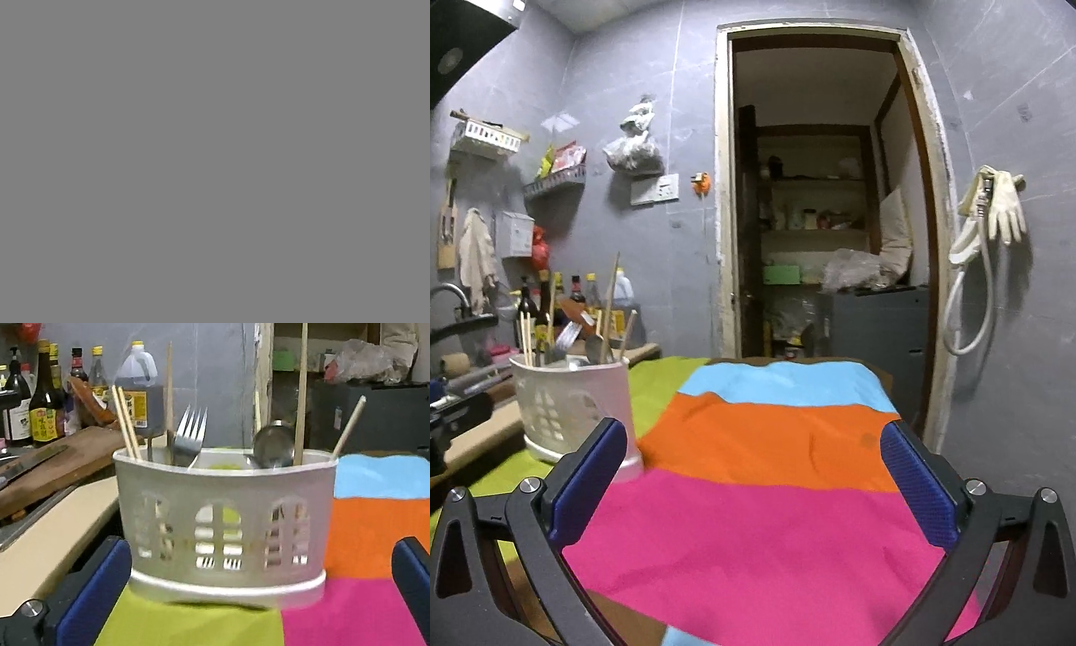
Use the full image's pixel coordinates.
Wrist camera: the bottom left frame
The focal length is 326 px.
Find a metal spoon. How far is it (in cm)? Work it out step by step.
Pixel: (273, 446)
Edges: (253, 445), (294, 445)
Span in pixels = 294 - 253 = 41 px
Physical span ≈ 3.6 cm
Distance = focal length × physical span / span in pixels = 326 × 3.6 / 41 = 28.6 cm
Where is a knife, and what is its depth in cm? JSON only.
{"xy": [8, 475], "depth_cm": 45.4}
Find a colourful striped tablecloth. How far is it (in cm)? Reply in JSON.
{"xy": [384, 550], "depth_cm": 34.7}
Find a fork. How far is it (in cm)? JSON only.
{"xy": [189, 430], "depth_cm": 30.7}
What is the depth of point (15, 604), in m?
0.207
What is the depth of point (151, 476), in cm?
23.5
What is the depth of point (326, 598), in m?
0.272
